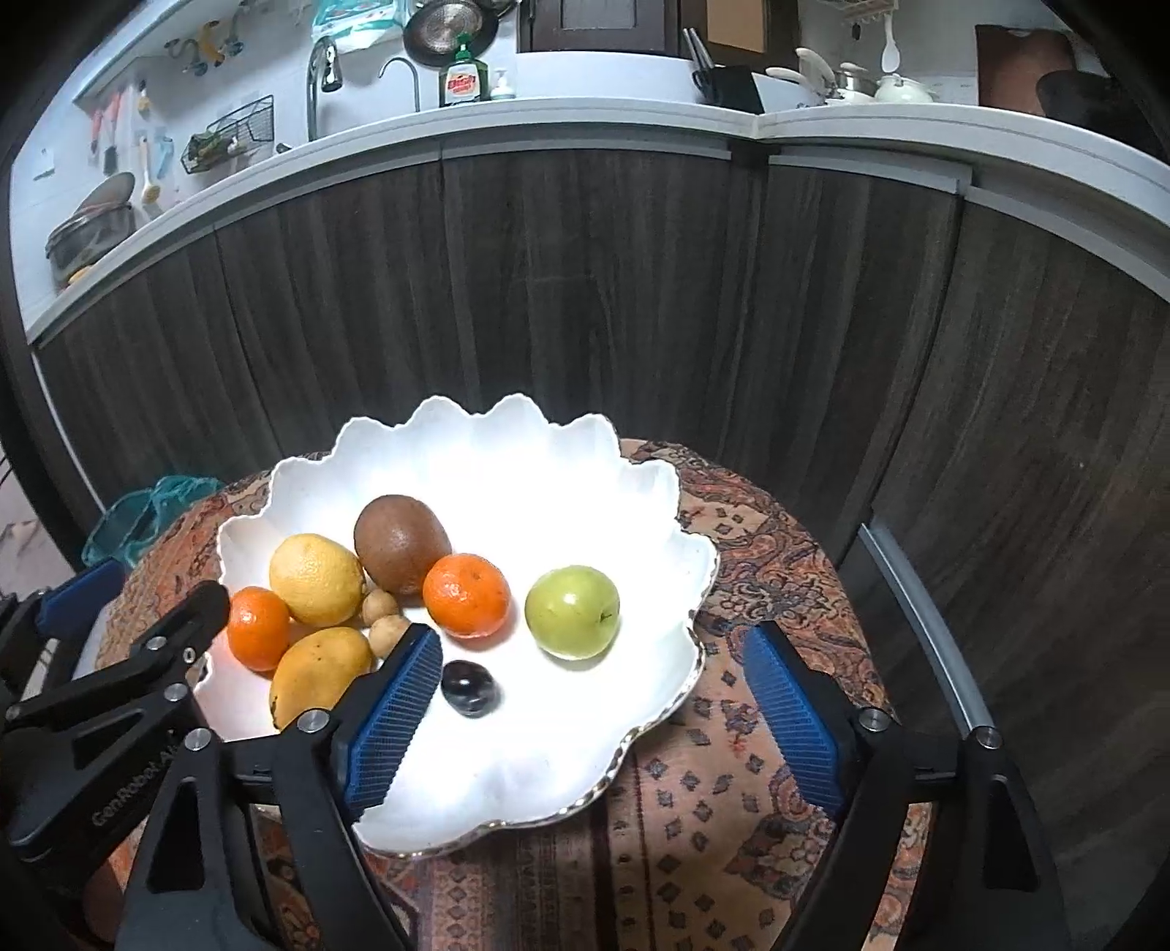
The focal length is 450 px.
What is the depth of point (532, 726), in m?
0.204
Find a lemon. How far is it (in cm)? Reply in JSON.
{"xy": [314, 576], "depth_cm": 21.1}
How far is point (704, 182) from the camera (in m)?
0.506
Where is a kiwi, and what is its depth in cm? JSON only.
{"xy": [400, 536], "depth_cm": 23.6}
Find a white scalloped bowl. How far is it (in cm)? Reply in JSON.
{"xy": [526, 493], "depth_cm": 30.6}
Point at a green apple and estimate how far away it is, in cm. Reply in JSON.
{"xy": [570, 609], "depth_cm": 20.9}
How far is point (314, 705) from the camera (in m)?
0.164
